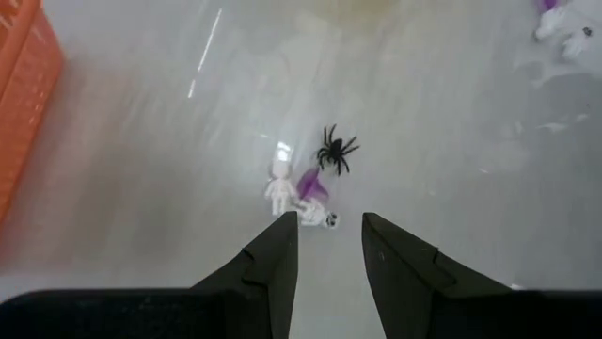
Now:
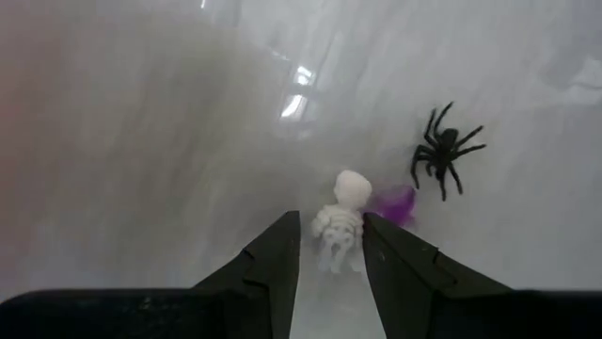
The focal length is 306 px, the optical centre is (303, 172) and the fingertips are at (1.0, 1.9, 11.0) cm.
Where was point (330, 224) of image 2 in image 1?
[273, 190]
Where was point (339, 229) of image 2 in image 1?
[278, 190]
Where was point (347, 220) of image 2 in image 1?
[282, 185]
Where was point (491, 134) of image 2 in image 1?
[362, 139]
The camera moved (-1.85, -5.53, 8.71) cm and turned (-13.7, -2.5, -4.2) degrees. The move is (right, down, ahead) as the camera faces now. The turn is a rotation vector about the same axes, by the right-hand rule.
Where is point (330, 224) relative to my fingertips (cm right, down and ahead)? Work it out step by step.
Same point in image 1: (273, 190)
Lens distortion: small
With the camera's turn undone = (273, 190) rotated by (13.7, 2.5, 4.2) degrees = (288, 115)
Parallax in y = 115 - 224 = -109 px
Pixels from centre = 115 - 172 = -57 px
Depth = (focal length * move down - pixels from centre * move ahead) / parallax = (306 * (-5.53) - (-57) * 8.71) / (-109) = (-1692.18 - (-496.47)) / (-109) = -1195.71 / (-109) = 11.0 cm
Right of the camera = (x - centre x) * depth / focal length = (330 - 303) * 11.0 / 306 = 1.0 cm
Down from the camera = (y - centre y) * depth / focal length = (224 - 172) * 11.0 / 306 = 1.9 cm
Offset = (right, down, depth) - fingertips = (1.0, 1.9, 11.0) - (1.0, 1.9, 11.0) = (0.0, 0.0, 0.0) cm
Between the fingers? yes
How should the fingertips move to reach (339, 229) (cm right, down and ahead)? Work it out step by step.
Same point in image 1: (278, 190)
Lens distortion: small
With the camera's turn undone = (278, 190) rotated by (13.7, 2.5, 4.2) degrees = (293, 115)
Parallax in y = 115 - 229 = -114 px
Pixels from centre = 115 - 172 = -57 px
Depth = (focal length * move down - pixels from centre * move ahead) / parallax = (306 * (-5.53) - (-57) * 8.71) / (-114) = (-1692.18 - (-496.47)) / (-114) = -1195.71 / (-114) = 10.5 cm
Right of the camera = (x - centre x) * depth / focal length = (339 - 303) * 10.5 / 306 = 1.2 cm
Down from the camera = (y - centre y) * depth / focal length = (229 - 172) * 10.5 / 306 = 2.0 cm
Offset = (right, down, depth) - fingertips = (1.2, 2.0, 10.5) - (1.0, 1.9, 11.0) = (0.2, 0.1, -0.5) cm
Between the fingers? yes
